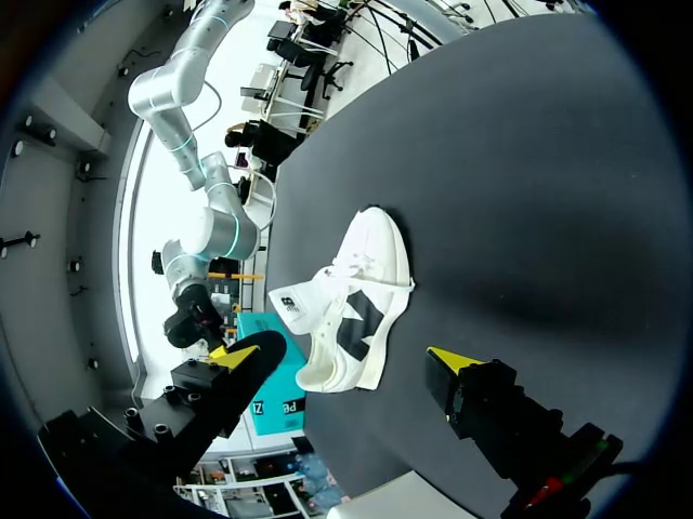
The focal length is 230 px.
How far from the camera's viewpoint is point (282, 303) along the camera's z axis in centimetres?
25.6

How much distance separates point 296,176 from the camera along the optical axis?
30.39 inches

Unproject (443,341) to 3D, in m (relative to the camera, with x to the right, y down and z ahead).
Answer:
(0.117, 0.089, 0.242)

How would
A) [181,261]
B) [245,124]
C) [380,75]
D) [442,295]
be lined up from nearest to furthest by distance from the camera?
[442,295] < [181,261] < [380,75] < [245,124]

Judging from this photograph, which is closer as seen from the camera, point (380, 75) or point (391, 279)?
point (391, 279)

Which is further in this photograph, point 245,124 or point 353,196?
point 245,124

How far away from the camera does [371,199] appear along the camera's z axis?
380mm

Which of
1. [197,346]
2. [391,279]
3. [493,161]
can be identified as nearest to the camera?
[493,161]

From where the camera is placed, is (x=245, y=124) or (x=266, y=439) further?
(x=266, y=439)

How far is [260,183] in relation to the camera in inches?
114.86

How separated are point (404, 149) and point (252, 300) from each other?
3375 mm

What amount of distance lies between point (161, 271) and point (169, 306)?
1.185 metres

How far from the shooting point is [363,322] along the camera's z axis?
0.949 feet

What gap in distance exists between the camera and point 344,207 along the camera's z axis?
1.504 ft

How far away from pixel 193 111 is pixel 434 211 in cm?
384.7

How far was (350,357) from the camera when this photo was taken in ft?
0.953

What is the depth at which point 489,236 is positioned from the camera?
200 mm

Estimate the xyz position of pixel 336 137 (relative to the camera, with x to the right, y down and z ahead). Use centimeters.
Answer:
(-2.0, -32.7, 52.0)

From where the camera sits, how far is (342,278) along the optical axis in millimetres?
280

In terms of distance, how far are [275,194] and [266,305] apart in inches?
21.46

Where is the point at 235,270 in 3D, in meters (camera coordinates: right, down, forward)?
(-1.327, 0.067, 2.577)

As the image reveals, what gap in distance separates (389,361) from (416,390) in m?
0.065

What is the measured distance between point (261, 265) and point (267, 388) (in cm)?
287.1
